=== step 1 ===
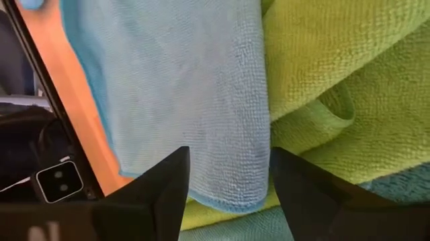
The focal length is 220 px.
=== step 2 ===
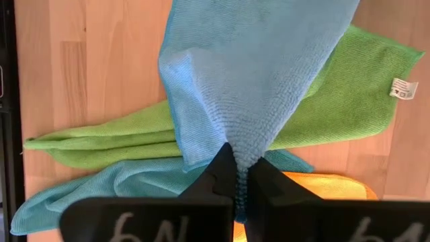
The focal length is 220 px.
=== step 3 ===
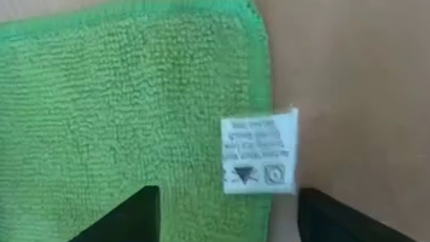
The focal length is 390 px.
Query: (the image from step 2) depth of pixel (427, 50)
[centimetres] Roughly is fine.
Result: 24 cm.
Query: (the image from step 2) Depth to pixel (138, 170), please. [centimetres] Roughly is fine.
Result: 25 cm.
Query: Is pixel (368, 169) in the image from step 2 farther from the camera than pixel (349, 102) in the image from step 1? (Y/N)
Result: Y.
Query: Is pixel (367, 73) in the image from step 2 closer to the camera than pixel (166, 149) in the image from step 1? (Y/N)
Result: N.
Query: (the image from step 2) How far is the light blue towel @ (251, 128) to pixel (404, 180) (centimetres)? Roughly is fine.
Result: 28 cm.
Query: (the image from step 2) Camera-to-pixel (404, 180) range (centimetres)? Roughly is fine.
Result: 26 cm.
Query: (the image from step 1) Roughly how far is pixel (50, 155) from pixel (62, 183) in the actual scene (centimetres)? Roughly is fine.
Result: 4 cm.
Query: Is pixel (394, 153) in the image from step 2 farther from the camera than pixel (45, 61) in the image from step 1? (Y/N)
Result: N.
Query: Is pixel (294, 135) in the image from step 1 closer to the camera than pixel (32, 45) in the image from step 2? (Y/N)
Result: Y.
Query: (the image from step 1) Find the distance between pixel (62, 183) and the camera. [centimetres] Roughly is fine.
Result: 28 cm.
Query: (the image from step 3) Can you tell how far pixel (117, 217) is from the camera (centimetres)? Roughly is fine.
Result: 8 cm.
